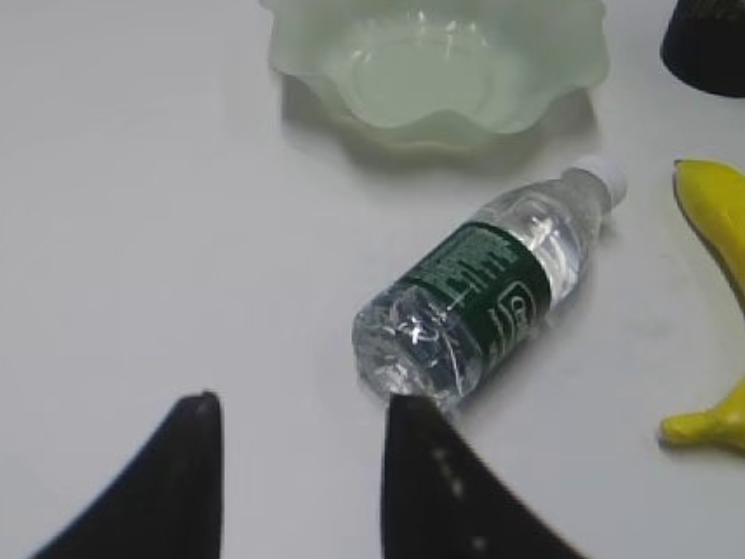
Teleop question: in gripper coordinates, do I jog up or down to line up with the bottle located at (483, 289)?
down
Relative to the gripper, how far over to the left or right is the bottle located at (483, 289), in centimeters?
8.3 centimeters to the right
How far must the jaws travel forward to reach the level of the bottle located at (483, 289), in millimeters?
about 239 millimeters
